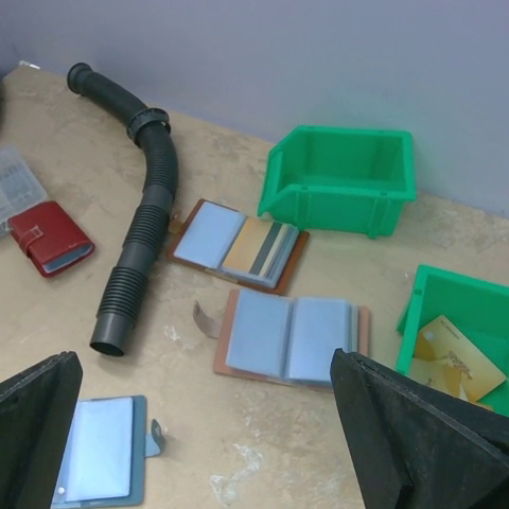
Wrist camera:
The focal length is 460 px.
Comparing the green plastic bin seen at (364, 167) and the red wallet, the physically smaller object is the red wallet.
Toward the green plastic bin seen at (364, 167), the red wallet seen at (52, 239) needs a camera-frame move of 41.2 centimetres to the right, 10.0 centimetres up and 3.9 centimetres forward.
